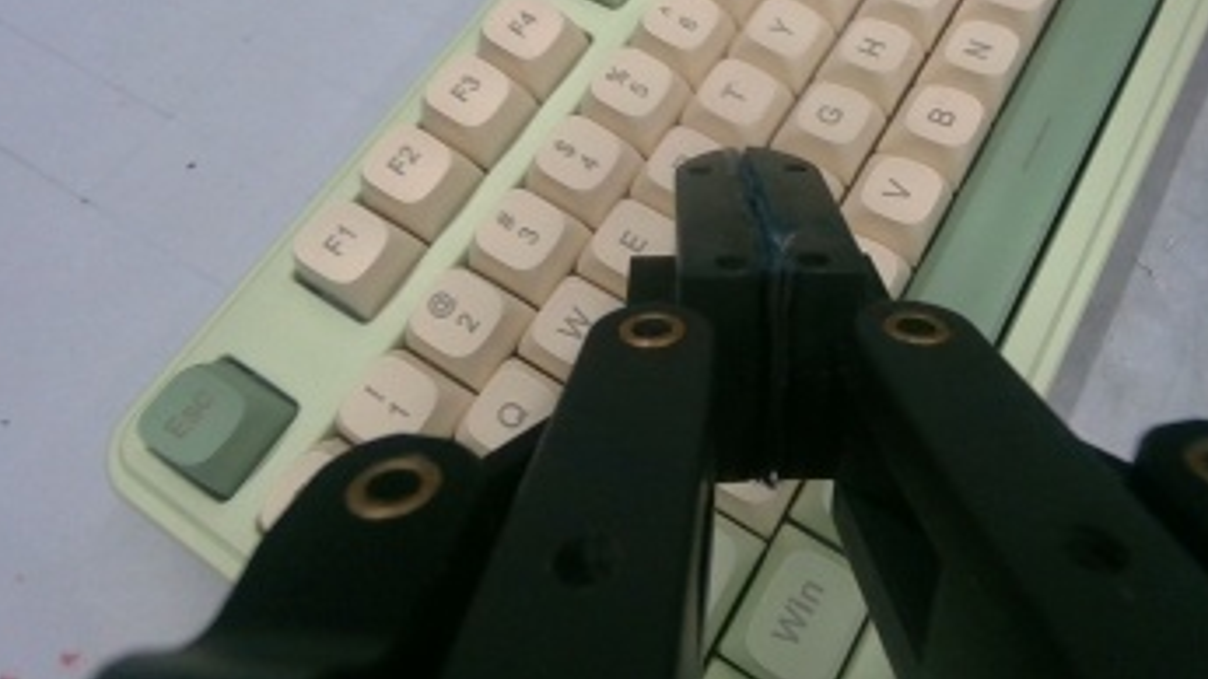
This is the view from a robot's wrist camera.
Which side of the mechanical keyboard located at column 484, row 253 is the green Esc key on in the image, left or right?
Left.

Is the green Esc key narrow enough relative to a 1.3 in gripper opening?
Yes.

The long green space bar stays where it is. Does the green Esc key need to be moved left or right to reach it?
Right.

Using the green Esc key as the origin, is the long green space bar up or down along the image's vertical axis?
Up.

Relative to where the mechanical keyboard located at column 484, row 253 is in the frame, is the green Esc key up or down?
Down.

